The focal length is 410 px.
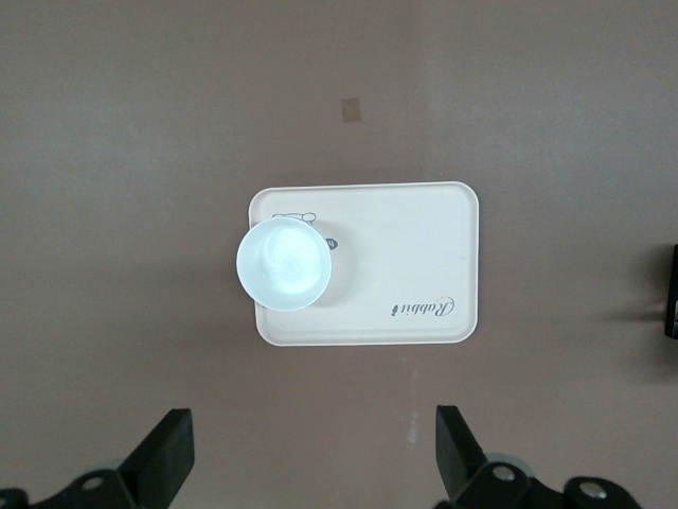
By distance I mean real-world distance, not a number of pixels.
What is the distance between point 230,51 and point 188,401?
492mm

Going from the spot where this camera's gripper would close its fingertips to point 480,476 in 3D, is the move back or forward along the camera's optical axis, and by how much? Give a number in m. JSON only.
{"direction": "back", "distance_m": 0.059}

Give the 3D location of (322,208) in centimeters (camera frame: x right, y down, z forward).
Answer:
(-2.7, -6.8, 55.3)

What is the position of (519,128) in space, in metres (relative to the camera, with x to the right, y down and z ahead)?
(0.229, -0.168, 0.528)

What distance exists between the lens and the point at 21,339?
600mm

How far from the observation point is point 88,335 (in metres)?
0.595

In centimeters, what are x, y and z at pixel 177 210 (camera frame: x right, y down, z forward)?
(-22.6, -6.7, 56.2)

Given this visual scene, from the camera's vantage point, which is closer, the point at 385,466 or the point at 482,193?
the point at 482,193

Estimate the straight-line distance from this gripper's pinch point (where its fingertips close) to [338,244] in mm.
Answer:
404

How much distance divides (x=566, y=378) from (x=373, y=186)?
383mm

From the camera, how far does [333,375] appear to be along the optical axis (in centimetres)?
58.9

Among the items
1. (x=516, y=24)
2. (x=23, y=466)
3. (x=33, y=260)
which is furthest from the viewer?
(x=23, y=466)

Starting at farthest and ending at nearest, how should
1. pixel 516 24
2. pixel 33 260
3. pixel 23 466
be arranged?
pixel 23 466 → pixel 33 260 → pixel 516 24

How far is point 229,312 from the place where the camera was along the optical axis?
58.1cm

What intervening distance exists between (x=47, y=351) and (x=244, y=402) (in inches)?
11.88

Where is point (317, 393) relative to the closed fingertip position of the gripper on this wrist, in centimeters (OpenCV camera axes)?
(-2.6, 13.3, 43.0)

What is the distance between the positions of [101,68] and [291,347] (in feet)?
1.488

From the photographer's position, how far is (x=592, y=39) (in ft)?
1.668

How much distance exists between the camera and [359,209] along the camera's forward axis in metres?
0.551

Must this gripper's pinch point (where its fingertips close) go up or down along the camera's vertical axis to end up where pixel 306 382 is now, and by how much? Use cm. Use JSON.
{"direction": "down", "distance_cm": 11.5}

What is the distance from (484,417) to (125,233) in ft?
1.878

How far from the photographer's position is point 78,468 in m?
0.628

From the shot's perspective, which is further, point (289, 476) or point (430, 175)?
point (289, 476)

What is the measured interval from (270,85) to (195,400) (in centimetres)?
45.7

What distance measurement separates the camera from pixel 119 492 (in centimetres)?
9.9

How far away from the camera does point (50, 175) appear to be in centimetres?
56.2

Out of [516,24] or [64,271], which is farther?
[64,271]
